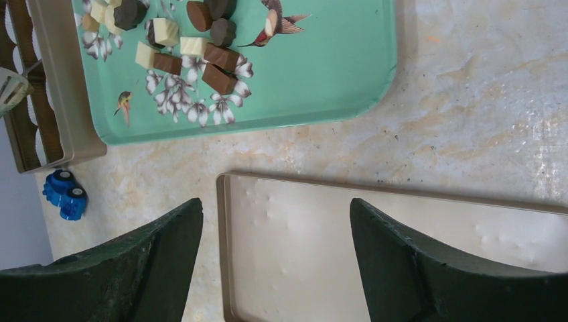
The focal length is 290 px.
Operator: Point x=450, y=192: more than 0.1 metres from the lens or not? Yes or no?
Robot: Yes.
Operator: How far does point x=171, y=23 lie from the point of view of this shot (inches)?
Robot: 13.0 inches.
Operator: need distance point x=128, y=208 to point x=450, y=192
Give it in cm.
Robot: 45.6 centimetres.
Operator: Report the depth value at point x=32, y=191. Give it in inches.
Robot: 26.0 inches.
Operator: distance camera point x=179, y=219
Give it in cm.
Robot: 11.2 centimetres.
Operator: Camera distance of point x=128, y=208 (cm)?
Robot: 46.7 centimetres.
